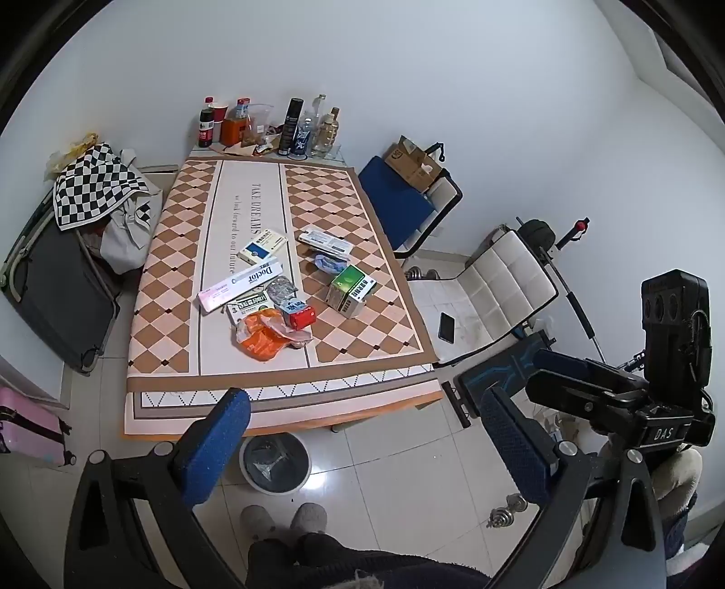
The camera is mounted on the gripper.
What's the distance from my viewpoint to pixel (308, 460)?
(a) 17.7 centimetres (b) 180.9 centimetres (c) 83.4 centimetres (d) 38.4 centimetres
c

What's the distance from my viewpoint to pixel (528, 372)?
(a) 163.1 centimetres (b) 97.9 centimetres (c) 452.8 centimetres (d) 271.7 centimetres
a

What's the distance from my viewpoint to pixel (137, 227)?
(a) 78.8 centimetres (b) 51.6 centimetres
a

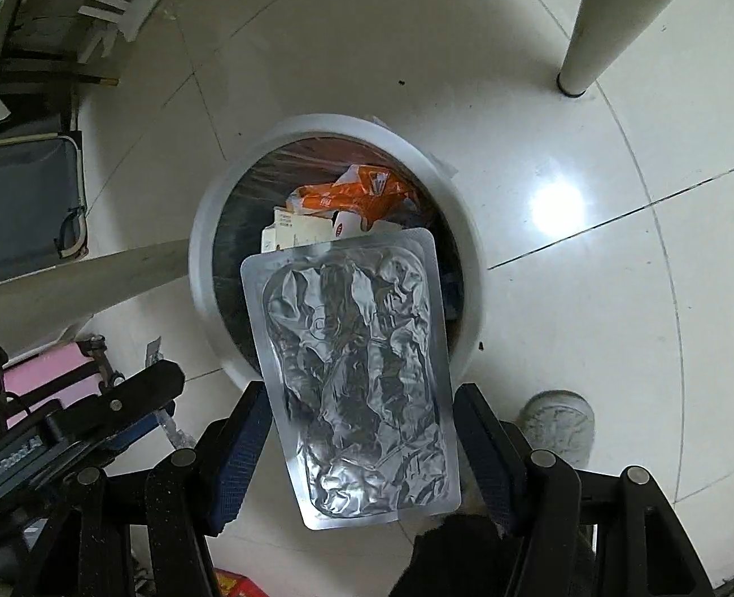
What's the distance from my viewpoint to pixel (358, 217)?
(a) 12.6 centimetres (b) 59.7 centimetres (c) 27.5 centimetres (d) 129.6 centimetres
c

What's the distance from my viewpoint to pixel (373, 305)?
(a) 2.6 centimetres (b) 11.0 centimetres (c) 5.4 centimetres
b

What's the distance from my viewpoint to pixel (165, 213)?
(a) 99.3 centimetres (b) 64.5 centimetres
b

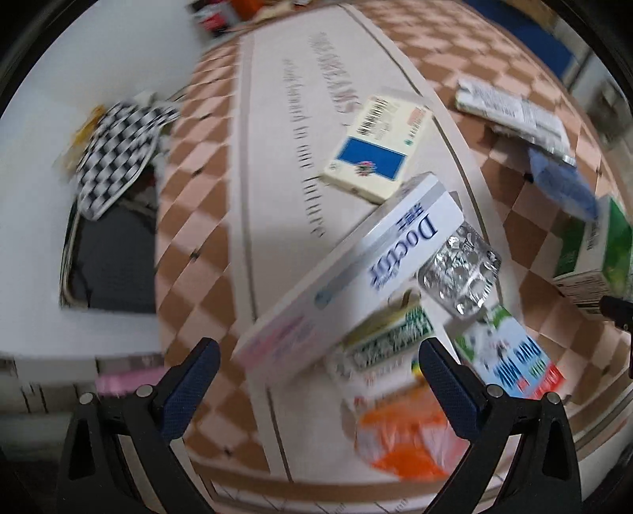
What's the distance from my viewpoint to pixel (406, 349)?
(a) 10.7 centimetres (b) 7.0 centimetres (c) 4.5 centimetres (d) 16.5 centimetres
d

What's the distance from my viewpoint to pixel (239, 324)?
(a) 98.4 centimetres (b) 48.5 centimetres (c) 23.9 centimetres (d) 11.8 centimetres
c

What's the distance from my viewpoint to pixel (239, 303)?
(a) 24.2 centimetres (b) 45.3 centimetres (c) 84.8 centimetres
a

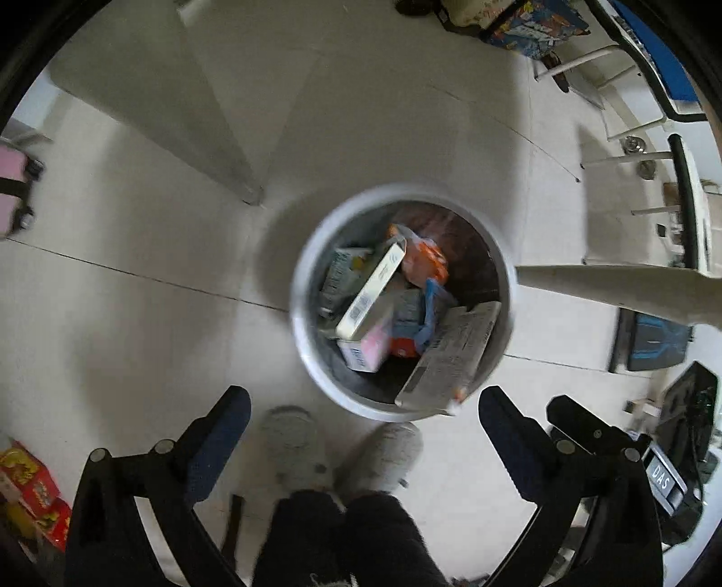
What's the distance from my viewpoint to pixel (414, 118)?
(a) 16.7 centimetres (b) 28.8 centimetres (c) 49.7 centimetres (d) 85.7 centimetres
c

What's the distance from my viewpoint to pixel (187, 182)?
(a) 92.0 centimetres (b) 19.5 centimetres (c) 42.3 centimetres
c

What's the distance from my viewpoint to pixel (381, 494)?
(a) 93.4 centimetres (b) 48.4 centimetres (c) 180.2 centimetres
b

